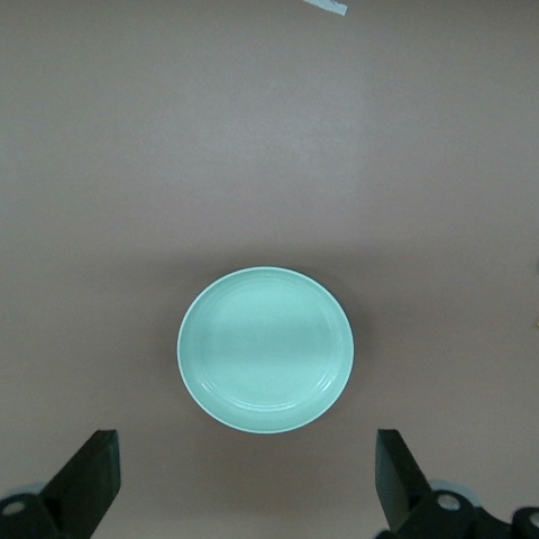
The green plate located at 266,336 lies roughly thirty-four centimetres from the fingertips.
